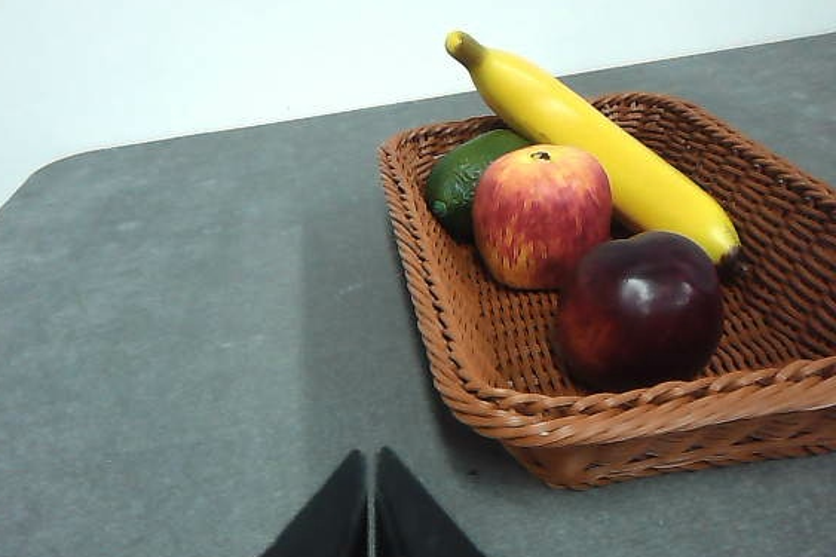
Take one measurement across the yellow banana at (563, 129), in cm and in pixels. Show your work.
Actual size ≈ 18.9 cm
Endpoints: (445, 39), (729, 255)
Apparent size = √((729 − 445)² + (255 − 39)²) = 357 px
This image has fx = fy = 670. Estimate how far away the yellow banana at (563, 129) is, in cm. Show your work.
Distance = focal length × actual size / apparent size = 670 × 18.9 / 357 = 35.5 cm
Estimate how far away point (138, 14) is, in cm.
63.7
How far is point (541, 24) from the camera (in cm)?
68.4
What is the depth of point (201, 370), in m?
0.355
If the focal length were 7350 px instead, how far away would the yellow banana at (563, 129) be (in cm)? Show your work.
Distance = focal length × actual size / apparent size = 7350 × 18.9 / 357 = 389.1 cm
